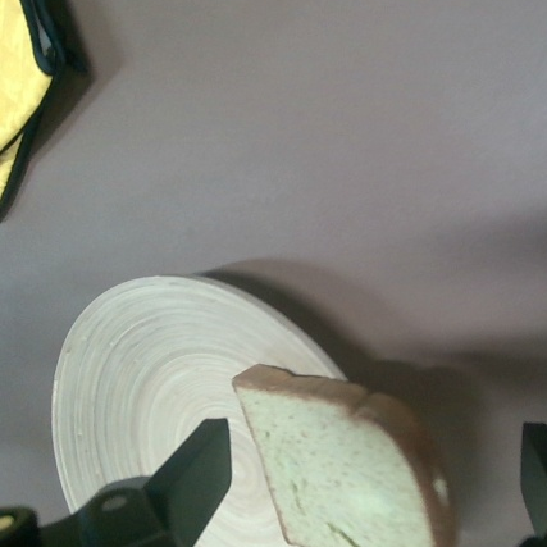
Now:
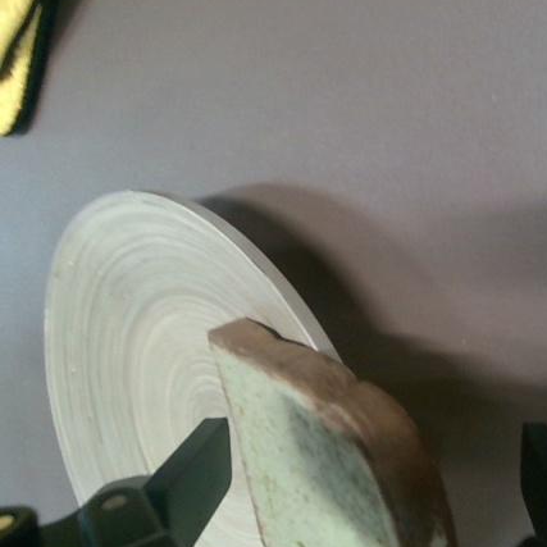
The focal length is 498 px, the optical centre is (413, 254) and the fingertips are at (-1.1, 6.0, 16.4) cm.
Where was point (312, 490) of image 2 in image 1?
[344, 474]
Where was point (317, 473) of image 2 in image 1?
[348, 459]
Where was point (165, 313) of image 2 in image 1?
[176, 370]
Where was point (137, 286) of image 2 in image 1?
[149, 350]
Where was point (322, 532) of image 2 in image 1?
[353, 503]
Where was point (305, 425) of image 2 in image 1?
[338, 428]
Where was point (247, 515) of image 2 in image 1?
[267, 527]
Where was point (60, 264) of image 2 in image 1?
[73, 340]
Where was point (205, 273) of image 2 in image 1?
[221, 333]
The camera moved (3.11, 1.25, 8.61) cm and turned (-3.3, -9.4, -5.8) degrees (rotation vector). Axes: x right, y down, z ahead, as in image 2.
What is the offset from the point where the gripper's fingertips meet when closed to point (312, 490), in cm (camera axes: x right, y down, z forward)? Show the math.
Match in image 1: (344, 474)
Lens distortion: small
With the camera's turn undone = (344, 474) rotated by (3.3, 9.4, 5.8) degrees = (407, 434)
Shift in x = 407 - 312 = 95 px
Pixels from centre = 407 - 413 = -6 px
Depth = (focal length * move right - pixels from centre * move ahead) / shift = (498 * 3.11 - (-6) * 8.61) / 95 = (1548.78 - (-51.66)) / 95 = 1600.44 / 95 = 16.8 cm
Right of the camera = (x - centre x) * depth / focal length = (312 - 413) * 16.8 / 498 = -3.4 cm
Down from the camera = (y - centre y) * depth / focal length = (490 - 254) * 16.8 / 498 = 8.0 cm
Offset = (right, down, depth) - fingertips = (-3.4, 8.0, 16.8) - (-1.1, 6.0, 16.4) = (-2.3, 2.0, 0.4) cm
Is that point where the fingertips would close? no
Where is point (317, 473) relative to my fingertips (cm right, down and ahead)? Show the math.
Match in image 1: (348, 459)
Lens distortion: small
With the camera's turn undone = (348, 459) rotated by (3.3, 9.4, 5.8) degrees = (412, 421)
Shift in x = 412 - 317 = 95 px
Pixels from centre = 412 - 413 = -1 px
Depth = (focal length * move right - pixels from centre * move ahead) / shift = (498 * 3.11 - (-1) * 8.61) / 95 = (1548.78 - (-8.61)) / 95 = 1557.39 / 95 = 16.4 cm
Right of the camera = (x - centre x) * depth / focal length = (317 - 413) * 16.4 / 498 = -3.2 cm
Down from the camera = (y - centre y) * depth / focal length = (473 - 254) * 16.4 / 498 = 7.2 cm
Offset = (right, down, depth) - fingertips = (-3.2, 7.2, 16.4) - (-1.1, 6.0, 16.4) = (-2.1, 1.2, 0.0) cm
Is that point where the fingertips would close? maybe
